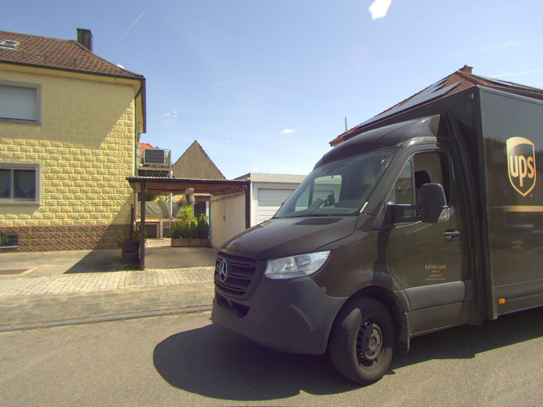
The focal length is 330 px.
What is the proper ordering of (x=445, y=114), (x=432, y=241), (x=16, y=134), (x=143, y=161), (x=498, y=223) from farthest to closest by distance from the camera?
(x=143, y=161), (x=16, y=134), (x=445, y=114), (x=498, y=223), (x=432, y=241)

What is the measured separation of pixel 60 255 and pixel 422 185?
1097 cm

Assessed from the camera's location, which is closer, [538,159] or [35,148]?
[538,159]

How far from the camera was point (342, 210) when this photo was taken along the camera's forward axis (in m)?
3.49

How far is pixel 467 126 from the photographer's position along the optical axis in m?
3.89

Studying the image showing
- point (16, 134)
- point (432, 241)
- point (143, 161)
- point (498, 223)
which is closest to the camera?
point (432, 241)

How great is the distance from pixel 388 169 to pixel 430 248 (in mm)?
2990

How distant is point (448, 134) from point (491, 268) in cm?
148

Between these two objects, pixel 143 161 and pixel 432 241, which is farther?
pixel 143 161

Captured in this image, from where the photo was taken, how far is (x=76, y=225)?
12.6 meters

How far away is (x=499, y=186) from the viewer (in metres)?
3.82

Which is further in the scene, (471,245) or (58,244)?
(58,244)

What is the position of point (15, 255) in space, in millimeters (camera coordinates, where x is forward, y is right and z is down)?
(10688, -8410, 1646)

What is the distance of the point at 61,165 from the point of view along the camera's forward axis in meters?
12.4

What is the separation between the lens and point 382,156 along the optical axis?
3915mm

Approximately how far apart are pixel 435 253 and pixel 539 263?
1.81 meters

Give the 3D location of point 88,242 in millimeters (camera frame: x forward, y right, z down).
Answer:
(12762, -7125, 1454)

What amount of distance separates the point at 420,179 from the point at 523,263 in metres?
1.52

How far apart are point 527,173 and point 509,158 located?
51 centimetres

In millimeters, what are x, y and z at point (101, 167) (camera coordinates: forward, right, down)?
(12962, -6711, -1363)

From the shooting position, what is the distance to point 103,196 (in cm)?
1298

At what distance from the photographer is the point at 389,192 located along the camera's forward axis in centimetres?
328

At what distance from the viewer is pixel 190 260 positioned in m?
9.75
